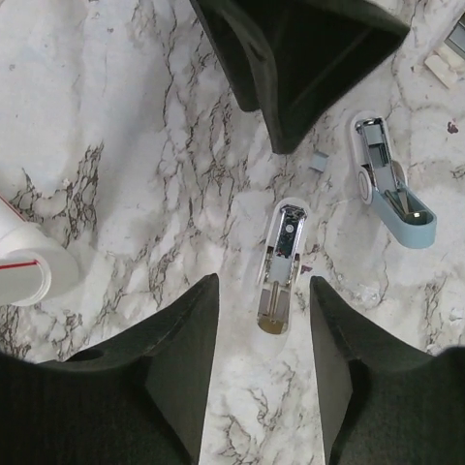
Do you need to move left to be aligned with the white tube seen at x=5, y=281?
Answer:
Yep
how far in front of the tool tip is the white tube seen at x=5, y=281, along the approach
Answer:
About 2.4 centimetres
